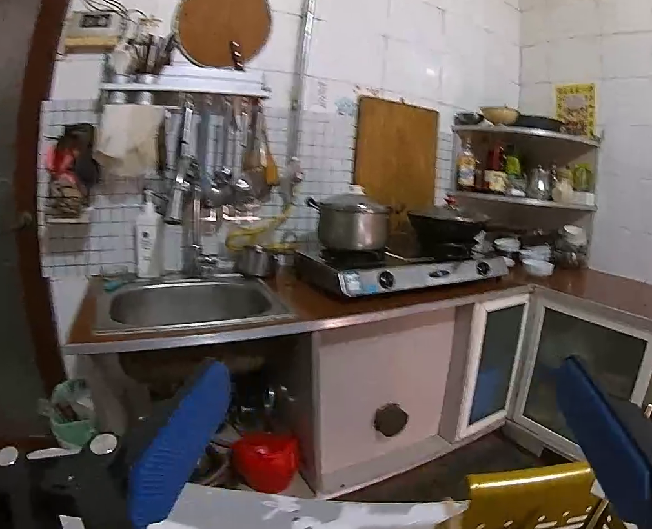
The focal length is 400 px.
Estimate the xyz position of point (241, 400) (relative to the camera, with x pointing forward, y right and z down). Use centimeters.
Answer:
(139.4, -32.4, 49.6)

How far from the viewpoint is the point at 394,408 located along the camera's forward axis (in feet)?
4.148

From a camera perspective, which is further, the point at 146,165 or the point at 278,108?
the point at 278,108

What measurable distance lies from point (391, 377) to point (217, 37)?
51.70 inches

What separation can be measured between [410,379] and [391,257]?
415 mm

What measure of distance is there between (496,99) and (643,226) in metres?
1.036

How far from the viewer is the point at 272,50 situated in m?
1.343

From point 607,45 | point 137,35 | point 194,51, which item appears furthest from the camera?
point 607,45

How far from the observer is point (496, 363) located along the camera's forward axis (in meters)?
1.398

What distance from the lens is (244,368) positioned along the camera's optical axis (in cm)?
103.3

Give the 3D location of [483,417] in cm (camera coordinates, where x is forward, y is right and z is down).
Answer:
(144.9, 61.8, 63.1)

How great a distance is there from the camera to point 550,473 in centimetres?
23.2

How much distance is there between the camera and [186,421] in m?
0.089

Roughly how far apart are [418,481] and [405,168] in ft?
4.237

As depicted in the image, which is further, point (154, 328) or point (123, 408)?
point (123, 408)

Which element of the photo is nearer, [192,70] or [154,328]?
[154,328]

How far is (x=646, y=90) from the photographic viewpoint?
1267 millimetres

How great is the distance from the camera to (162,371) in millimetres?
928

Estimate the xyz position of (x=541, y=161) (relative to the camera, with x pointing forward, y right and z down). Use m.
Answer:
(1.774, 1.088, -0.528)

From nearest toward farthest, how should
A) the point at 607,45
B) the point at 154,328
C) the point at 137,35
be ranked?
the point at 154,328, the point at 137,35, the point at 607,45

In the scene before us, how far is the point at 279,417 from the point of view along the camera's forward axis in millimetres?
1308

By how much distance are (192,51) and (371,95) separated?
762mm

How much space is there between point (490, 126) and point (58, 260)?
186.4 cm
